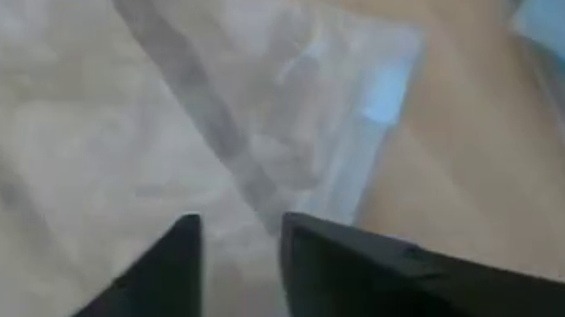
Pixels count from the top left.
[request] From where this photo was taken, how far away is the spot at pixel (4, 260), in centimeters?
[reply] 13
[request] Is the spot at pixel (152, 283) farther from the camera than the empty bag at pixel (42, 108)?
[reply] no
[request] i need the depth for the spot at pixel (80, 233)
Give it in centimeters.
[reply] 13
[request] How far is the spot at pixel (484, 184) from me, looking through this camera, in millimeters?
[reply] 144
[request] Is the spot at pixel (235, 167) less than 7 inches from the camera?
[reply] yes
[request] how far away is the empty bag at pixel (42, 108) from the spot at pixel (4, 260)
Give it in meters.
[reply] 0.04
